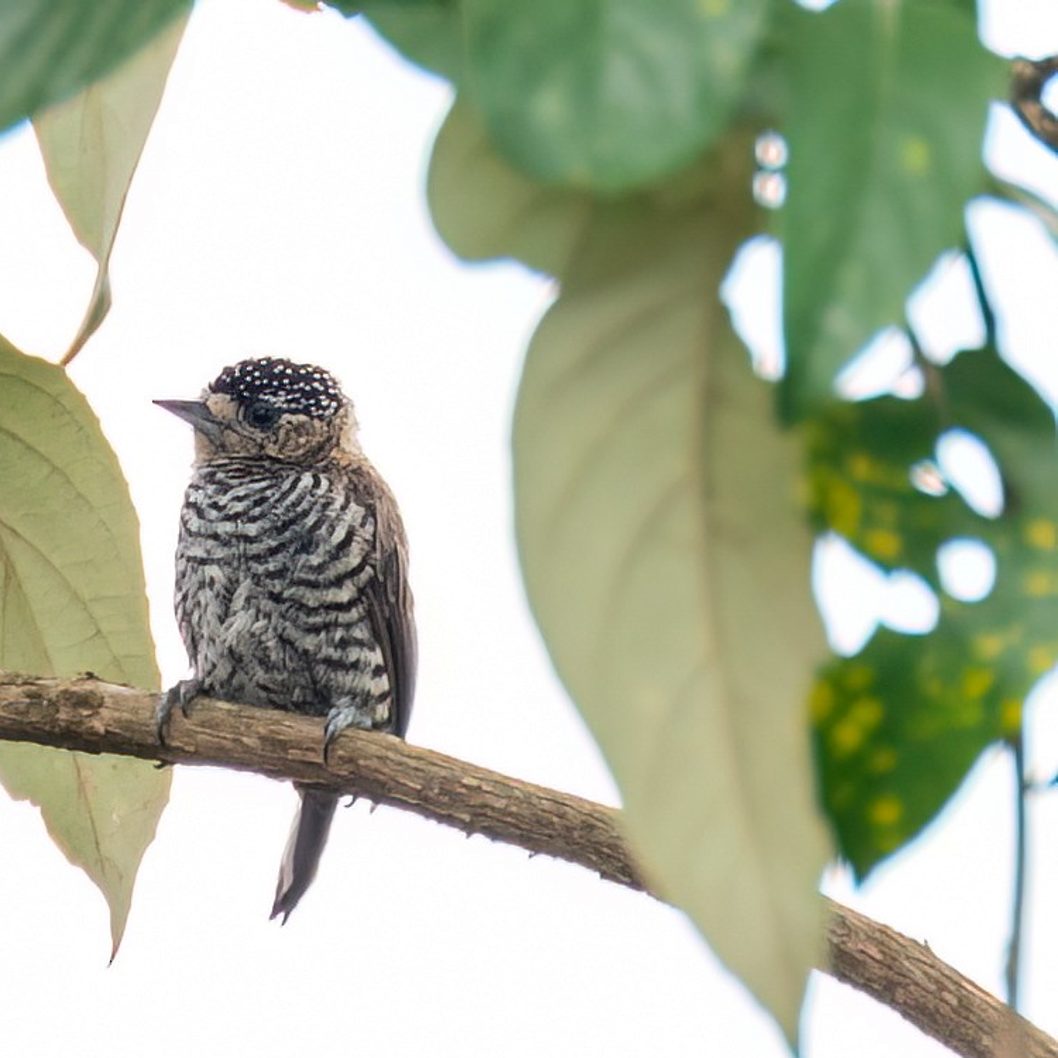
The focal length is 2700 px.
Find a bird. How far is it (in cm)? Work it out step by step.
Pixel: (289, 573)
Endpoints: (264, 357), (285, 920)
Size in pixels = sqrt((285 - 264)**2 + (920 - 357)**2) = 563 px
True size ~ 8.8 cm
Depth = focal length * true size / size in pixels = 2700 * 8.8 / 563 = 42.2 cm
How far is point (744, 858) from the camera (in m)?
0.200
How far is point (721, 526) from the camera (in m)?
0.203
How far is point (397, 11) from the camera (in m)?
0.207
